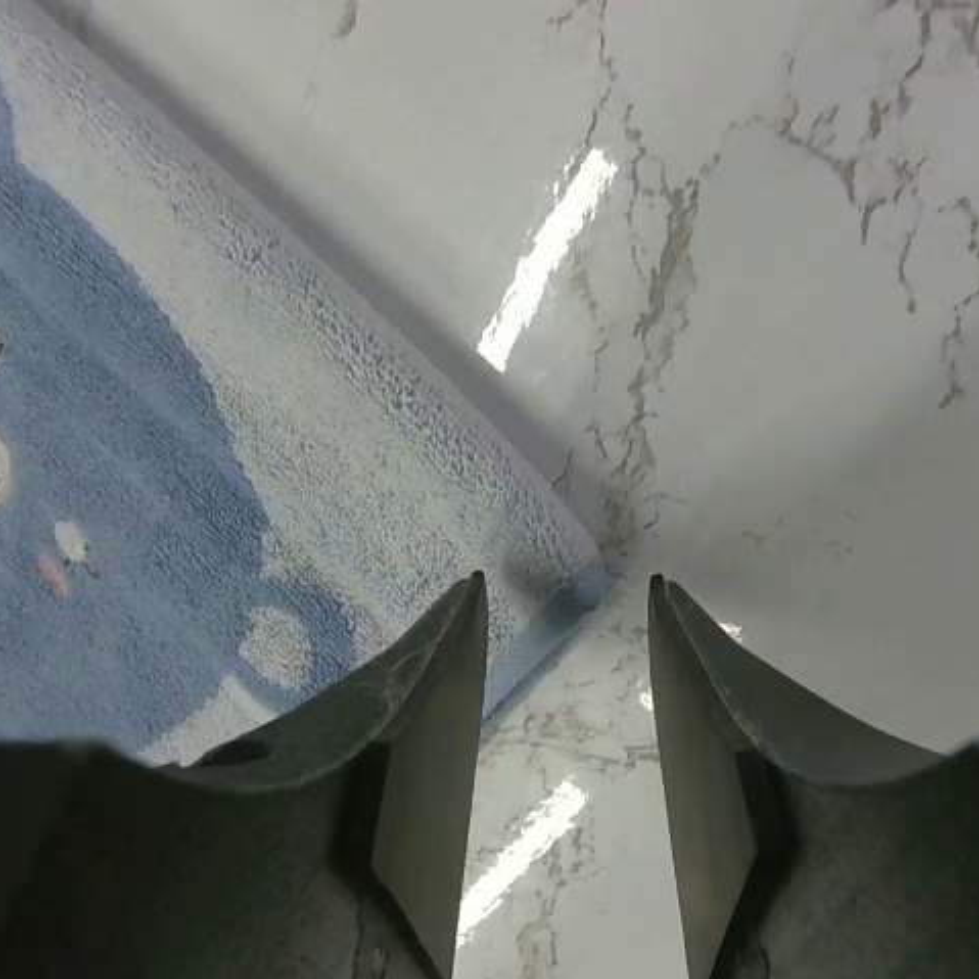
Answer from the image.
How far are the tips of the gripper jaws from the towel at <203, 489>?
9.3 cm
